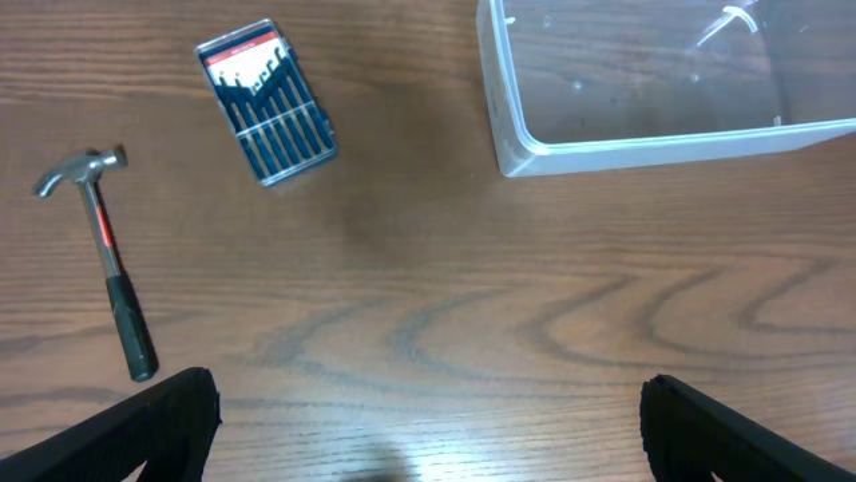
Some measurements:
Q1. My hand camera: how far up or down to the blue drill-bit case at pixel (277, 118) from my aim?
A1. Looks like 0.6cm up.

Q2. Forward distance along the approach axis, fingertips to the blue drill-bit case?
A2. 29.3cm in the pointing direction.

Q3. Do we move right or left to line up with the blue drill-bit case?
A3. It's left for the blue drill-bit case.

Q4. lateral offset of the dark rounded handle from the gripper fingers?
A4. Something like 21.9cm to the left.

Q5. Euclidean distance, fingertips → the hammer?
A5. Roughly 38.0cm.

